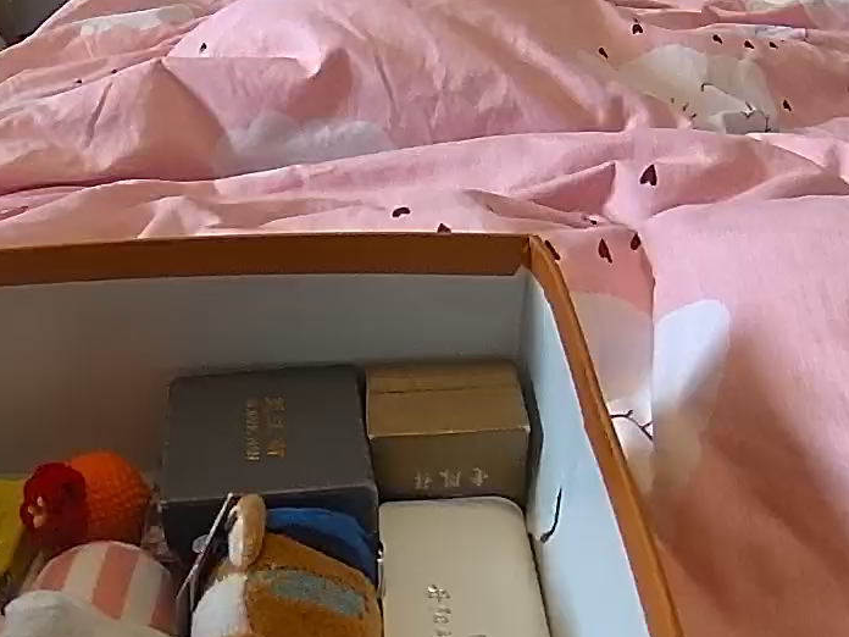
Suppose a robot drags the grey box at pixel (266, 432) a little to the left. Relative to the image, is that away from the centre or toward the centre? Away from the centre.
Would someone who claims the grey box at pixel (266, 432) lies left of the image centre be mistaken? No.
